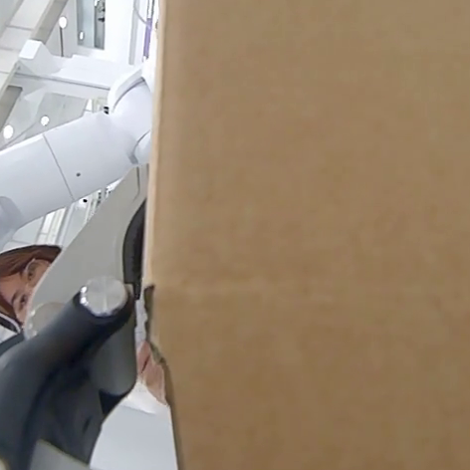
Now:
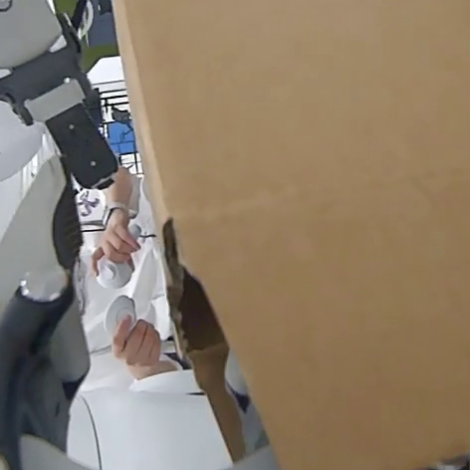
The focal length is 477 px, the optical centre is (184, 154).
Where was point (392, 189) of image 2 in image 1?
moved
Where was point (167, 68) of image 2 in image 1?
moved
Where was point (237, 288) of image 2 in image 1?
moved
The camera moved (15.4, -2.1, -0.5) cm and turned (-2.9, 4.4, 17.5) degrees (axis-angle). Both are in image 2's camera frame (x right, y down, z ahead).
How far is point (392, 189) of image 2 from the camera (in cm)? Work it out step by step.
Match in image 1: it moved, so can't triangulate
Estimated depth ≈ 6.8 cm
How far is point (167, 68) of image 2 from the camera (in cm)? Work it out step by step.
Match in image 1: it moved, so can't triangulate
Estimated depth ≈ 8.2 cm
